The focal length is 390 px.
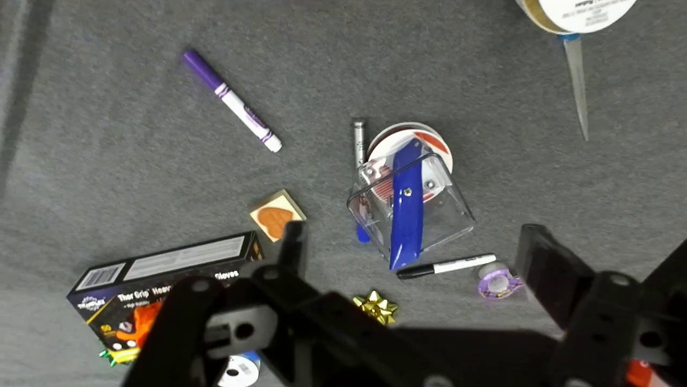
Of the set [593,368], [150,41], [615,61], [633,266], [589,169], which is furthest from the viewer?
[633,266]

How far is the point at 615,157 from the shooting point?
489 mm

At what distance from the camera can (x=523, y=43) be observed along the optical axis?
419 millimetres

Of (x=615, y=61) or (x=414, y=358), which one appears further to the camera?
(x=615, y=61)

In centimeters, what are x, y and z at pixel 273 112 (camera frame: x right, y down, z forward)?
(-7.8, -9.4, 44.5)

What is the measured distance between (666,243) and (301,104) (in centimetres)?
54.3

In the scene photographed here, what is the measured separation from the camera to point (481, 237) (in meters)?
0.543

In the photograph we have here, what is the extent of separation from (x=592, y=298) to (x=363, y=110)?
1.219 feet

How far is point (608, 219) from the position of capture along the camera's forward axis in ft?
1.752

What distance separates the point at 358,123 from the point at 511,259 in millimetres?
306

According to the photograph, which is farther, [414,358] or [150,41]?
[150,41]

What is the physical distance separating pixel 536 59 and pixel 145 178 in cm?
47.2

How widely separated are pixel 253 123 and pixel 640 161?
1.562 ft

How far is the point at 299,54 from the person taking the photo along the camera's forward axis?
0.415 metres

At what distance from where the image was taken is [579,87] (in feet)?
1.446

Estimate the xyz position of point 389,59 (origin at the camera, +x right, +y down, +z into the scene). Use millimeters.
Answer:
(50, -145, 421)

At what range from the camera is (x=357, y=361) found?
0.256 ft

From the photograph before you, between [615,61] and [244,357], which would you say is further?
[244,357]

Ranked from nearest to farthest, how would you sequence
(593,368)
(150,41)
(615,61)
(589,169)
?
1. (593,368)
2. (150,41)
3. (615,61)
4. (589,169)

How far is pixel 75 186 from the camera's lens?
485 millimetres

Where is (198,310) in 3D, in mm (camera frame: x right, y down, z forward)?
(-36, 28, 98)

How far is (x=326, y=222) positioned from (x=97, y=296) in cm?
30.4

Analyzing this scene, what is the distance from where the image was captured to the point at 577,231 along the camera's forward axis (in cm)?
54.2
